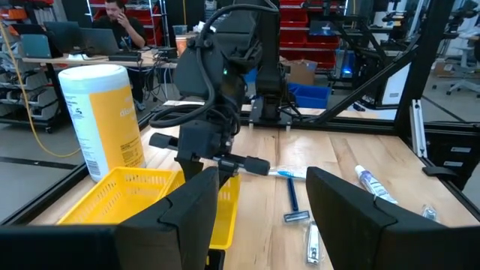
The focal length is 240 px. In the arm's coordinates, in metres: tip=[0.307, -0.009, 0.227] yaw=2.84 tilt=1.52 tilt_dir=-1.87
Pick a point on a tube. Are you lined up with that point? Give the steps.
Tube: at (372, 184)
Going straight down, the gripper lands: below the picture
Gap right in the picture ≈ 0.237 m
Gap up in the picture ≈ 0.288 m
Picture right, in the arm's axes = (cos(yaw), sin(yaw)) = (cos(2.84), sin(2.84)) = (-0.955, 0.297)
Picture up, in the arm's axes = (-sin(yaw), cos(yaw)) = (-0.297, -0.955)
Move = gap right * picture right + gap up * picture up = 0.237 * (-0.955, 0.297) + 0.288 * (-0.297, -0.955) = (-0.312, -0.205) m
Goal = tip + move = (0.307, -0.009) + (-0.312, -0.205) = (-0.005, -0.214) m
Distance to move = sqrt((-0.312)^2 + (-0.205)^2) = 0.373 m
Lined up (within 0.02 m)? 0.373 >= 0.02, so no
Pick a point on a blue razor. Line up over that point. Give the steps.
Blue razor: at (295, 202)
Going straight down, the gripper lands: below the picture
Gap right in the picture ≈ 0.088 m
Gap up in the picture ≈ 0.253 m
Picture right, in the arm's axes = (cos(yaw), sin(yaw)) = (cos(2.84), sin(2.84)) = (-0.955, 0.297)
Picture up, in the arm's axes = (-sin(yaw), cos(yaw)) = (-0.297, -0.955)
Move = gap right * picture right + gap up * picture up = 0.088 * (-0.955, 0.297) + 0.253 * (-0.297, -0.955) = (-0.159, -0.215) m
Goal = tip + move = (0.307, -0.009) + (-0.159, -0.215) = (0.148, -0.224) m
Distance to move = sqrt((-0.159)^2 + (-0.215)^2) = 0.267 m
Lined up before the move (within 0.02 m)? 0.267 >= 0.02, so no
